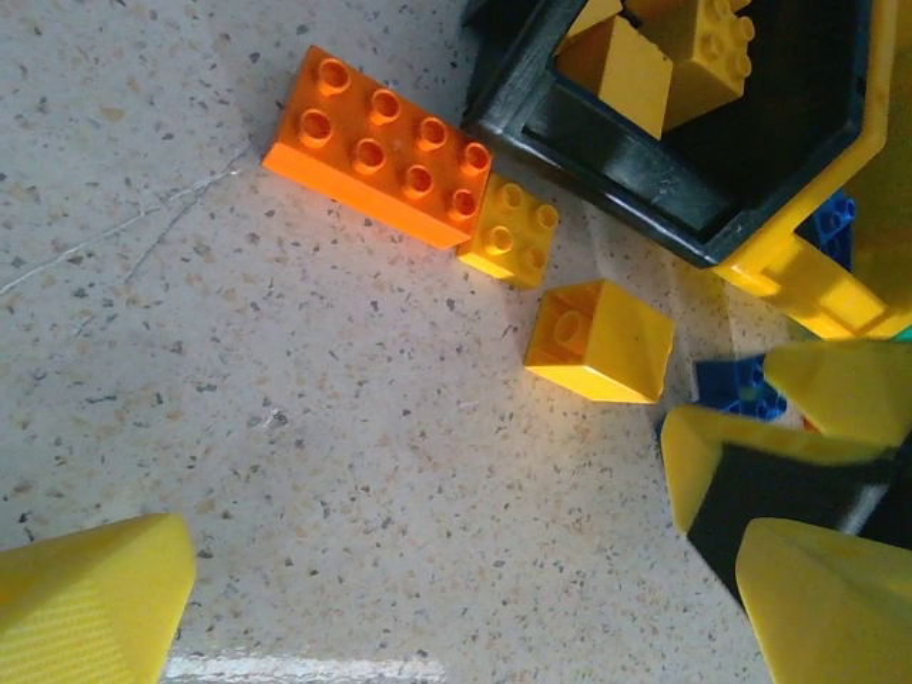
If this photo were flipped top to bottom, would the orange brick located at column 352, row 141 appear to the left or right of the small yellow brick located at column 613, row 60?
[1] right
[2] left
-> 2
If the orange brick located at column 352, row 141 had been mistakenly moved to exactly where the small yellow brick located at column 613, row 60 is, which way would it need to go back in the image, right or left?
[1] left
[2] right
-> 1
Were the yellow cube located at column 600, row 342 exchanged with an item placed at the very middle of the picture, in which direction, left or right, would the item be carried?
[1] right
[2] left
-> 1
